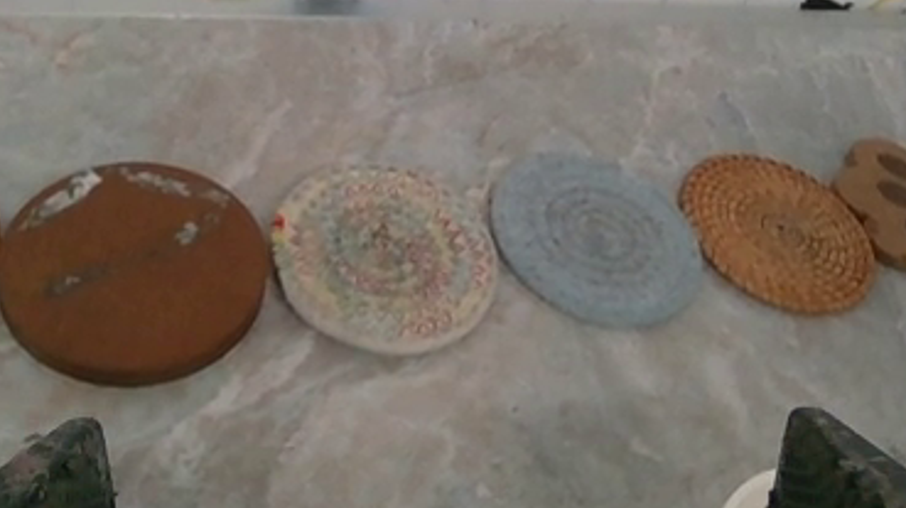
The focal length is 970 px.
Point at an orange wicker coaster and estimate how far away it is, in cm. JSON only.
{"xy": [777, 231], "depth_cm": 50.8}
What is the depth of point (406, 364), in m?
0.41
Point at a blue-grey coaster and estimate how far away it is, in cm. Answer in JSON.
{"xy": [597, 236], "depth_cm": 47.6}
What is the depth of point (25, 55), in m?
0.49
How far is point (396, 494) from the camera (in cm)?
36.2
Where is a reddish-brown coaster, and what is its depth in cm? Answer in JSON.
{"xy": [131, 271], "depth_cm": 39.5}
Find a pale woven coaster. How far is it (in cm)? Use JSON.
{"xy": [386, 254], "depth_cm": 43.8}
